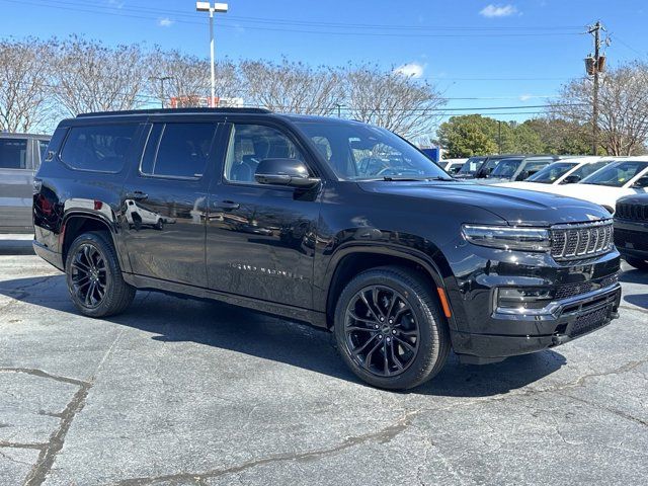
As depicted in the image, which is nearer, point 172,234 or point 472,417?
point 472,417

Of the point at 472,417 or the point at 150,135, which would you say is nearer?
the point at 472,417

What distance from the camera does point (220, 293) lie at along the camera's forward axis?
17.2 ft

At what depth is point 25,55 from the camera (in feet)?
82.0

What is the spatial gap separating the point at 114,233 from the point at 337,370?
8.43ft

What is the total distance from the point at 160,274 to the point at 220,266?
809 mm

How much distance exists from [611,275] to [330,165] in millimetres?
2156

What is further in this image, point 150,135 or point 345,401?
point 150,135

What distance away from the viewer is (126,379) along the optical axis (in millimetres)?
4598

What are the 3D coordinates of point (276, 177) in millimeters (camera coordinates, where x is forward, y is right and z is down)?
(4520, -336, -466)

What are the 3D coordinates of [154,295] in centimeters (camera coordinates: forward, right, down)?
(762, -204, 63)

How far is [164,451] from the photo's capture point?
3471 millimetres

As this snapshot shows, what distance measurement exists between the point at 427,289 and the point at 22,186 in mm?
8423

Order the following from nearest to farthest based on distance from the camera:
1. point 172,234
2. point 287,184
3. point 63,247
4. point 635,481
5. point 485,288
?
point 635,481
point 485,288
point 287,184
point 172,234
point 63,247

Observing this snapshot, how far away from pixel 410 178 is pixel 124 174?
8.88ft

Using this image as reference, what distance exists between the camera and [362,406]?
13.5 feet

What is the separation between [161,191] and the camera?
5.52 m

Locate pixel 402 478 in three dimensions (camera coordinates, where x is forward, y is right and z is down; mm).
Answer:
(3188, 394, 1183)

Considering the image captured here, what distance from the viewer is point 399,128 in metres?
33.7

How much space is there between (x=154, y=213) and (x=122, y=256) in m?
0.69

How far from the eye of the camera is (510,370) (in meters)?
4.85

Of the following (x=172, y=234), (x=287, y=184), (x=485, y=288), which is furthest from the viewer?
(x=172, y=234)

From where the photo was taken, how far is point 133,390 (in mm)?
4379
